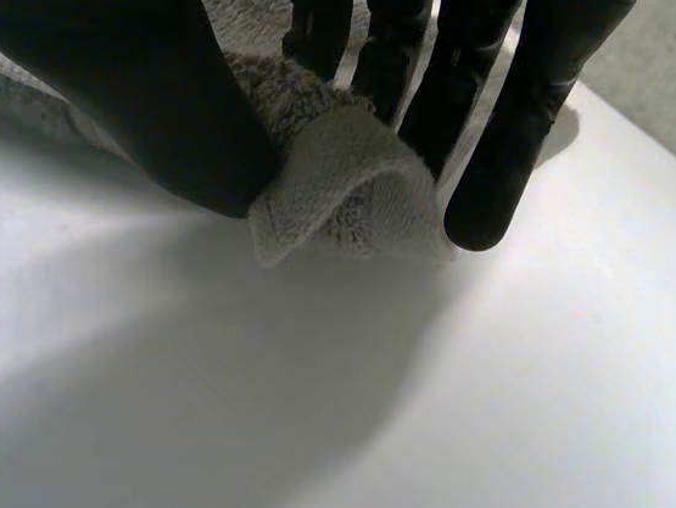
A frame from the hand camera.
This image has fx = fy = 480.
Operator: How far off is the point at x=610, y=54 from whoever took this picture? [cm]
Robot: Maybe 51.9 cm.
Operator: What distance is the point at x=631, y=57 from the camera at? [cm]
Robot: 51.0 cm from the camera.
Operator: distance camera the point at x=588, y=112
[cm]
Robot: Roughly 47.8 cm from the viewpoint.
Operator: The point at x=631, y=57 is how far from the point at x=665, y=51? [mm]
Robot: Approximately 30 mm.
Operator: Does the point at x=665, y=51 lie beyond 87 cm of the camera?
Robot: No
